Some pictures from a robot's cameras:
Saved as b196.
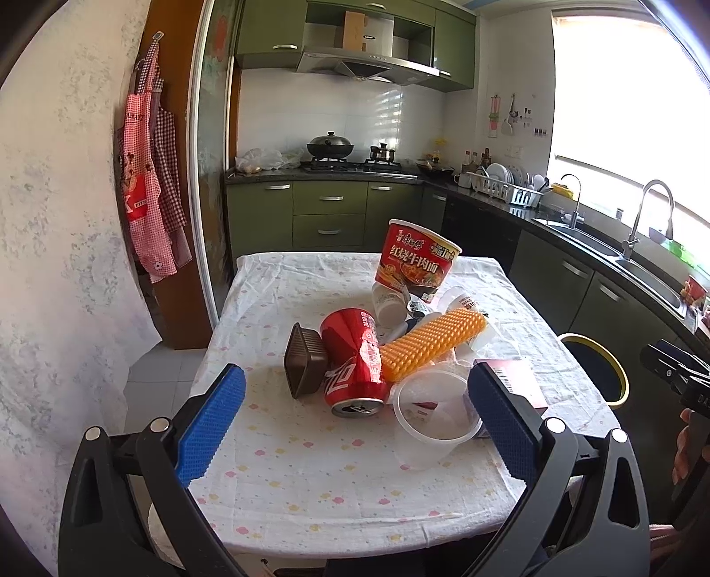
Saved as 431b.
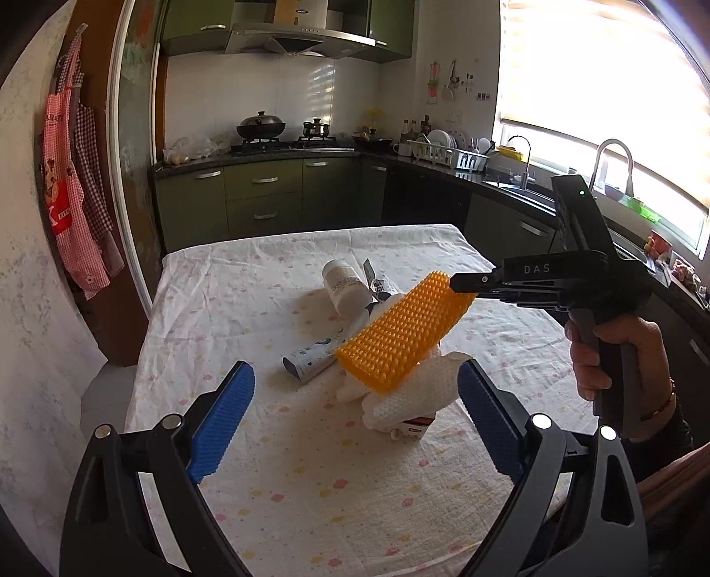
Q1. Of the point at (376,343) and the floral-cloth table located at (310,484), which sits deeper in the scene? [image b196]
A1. The point at (376,343).

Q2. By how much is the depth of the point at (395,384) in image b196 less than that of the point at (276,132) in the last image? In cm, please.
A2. 119.3 cm.

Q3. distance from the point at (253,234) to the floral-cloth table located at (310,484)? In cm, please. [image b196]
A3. 156.3 cm.

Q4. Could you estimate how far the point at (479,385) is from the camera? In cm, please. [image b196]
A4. 9.9 cm.

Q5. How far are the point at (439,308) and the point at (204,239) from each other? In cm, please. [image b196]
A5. 101.6 cm.

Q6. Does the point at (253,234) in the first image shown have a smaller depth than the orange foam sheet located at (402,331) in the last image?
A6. No.

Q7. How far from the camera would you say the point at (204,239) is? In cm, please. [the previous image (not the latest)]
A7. 104.5 cm.

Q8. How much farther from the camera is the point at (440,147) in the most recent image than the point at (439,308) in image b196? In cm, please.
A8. 86.0 cm.

